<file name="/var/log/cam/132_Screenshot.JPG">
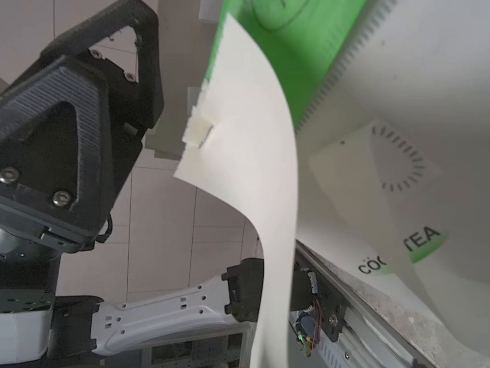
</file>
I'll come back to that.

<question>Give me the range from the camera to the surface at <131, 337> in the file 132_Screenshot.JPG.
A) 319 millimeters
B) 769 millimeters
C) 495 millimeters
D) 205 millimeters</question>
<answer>C</answer>
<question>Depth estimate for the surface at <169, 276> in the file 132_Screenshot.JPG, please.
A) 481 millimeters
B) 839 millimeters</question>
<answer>B</answer>
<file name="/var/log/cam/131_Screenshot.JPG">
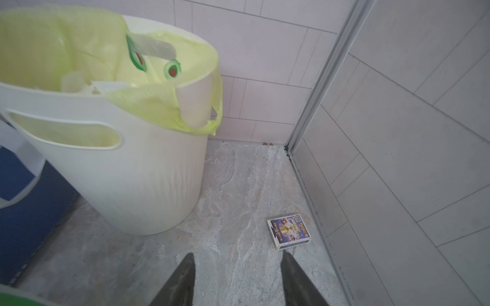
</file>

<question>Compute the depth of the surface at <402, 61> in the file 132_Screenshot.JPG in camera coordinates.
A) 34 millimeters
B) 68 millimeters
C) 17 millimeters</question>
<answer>B</answer>
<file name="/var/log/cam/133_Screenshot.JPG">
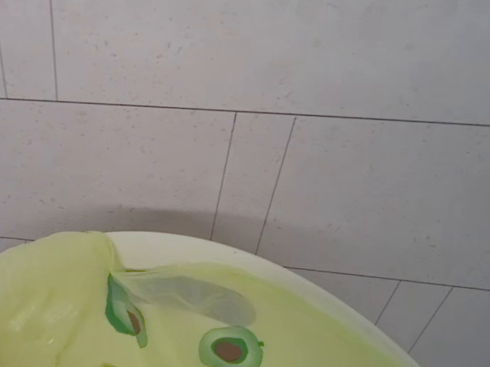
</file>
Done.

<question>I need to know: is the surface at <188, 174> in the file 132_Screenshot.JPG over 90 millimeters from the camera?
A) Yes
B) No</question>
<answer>A</answer>
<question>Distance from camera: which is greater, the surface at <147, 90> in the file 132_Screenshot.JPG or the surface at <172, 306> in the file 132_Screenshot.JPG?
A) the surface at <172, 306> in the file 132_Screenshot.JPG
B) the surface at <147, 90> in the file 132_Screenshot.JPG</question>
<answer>A</answer>
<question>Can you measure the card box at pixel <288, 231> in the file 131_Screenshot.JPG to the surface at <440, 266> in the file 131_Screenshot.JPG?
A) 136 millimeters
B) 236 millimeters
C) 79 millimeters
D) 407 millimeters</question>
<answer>B</answer>
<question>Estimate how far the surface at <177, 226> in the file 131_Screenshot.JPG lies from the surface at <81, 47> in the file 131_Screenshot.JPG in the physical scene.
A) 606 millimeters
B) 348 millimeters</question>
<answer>B</answer>
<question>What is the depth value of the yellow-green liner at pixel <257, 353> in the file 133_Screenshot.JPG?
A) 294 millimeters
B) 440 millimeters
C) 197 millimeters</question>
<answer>A</answer>
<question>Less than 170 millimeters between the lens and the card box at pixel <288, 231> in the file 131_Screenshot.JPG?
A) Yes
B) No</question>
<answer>B</answer>
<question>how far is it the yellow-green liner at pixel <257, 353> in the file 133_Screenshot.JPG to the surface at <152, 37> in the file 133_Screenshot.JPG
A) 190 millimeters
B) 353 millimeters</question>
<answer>A</answer>
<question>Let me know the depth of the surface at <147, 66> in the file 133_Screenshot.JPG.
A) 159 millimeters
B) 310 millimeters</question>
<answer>B</answer>
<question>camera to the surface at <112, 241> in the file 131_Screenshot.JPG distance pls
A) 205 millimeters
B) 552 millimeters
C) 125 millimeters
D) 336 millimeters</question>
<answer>D</answer>
